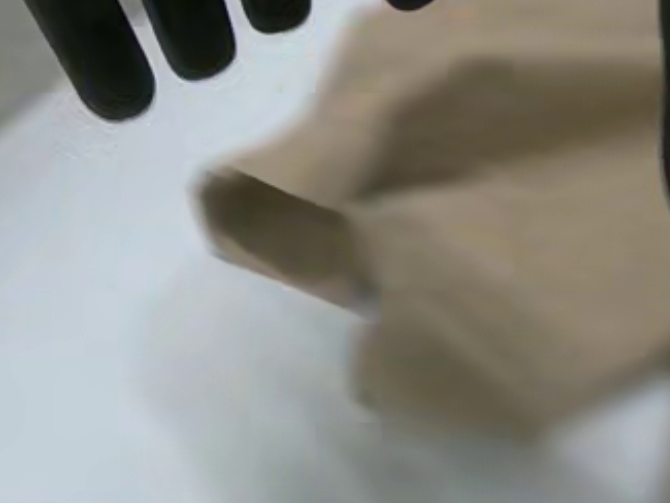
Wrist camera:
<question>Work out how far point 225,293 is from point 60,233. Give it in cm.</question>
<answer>17.1 centimeters.</answer>
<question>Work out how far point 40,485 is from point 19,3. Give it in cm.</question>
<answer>48.2 centimeters.</answer>
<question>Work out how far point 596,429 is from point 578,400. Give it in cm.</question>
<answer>1.0 centimeters.</answer>
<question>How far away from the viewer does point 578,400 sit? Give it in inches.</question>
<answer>9.4 inches.</answer>
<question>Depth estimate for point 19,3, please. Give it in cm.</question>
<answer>68.1 centimeters.</answer>
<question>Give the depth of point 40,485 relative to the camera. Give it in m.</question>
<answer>0.337 meters.</answer>
